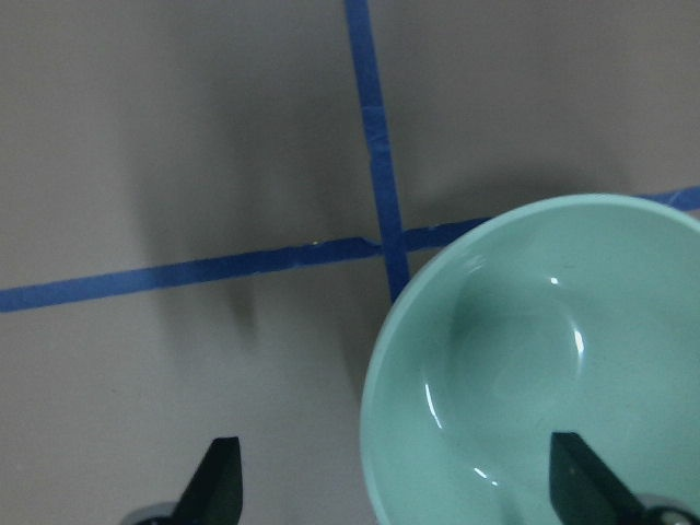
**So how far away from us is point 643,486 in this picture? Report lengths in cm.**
Approximately 19.0 cm.

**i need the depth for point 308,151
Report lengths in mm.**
Approximately 180 mm.

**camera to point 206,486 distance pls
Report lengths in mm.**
Approximately 120 mm.

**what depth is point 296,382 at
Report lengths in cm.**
Approximately 19.2 cm.

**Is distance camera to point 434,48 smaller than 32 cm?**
Yep.

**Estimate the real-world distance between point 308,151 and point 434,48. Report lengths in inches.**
Approximately 2.2 in.

